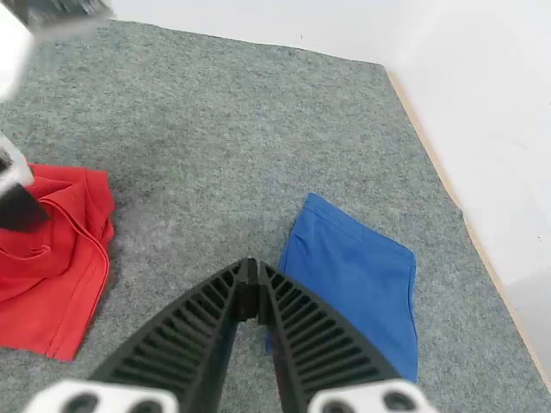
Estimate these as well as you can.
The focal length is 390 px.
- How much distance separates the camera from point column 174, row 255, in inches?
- around 14.2 inches
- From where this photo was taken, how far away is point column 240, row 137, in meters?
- around 0.468 meters
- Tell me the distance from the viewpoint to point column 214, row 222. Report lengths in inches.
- around 15.5 inches
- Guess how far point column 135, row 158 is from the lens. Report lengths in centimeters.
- around 40.5 centimeters
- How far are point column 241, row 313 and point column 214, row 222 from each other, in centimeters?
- around 27.3 centimeters
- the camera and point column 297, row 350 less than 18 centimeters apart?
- yes
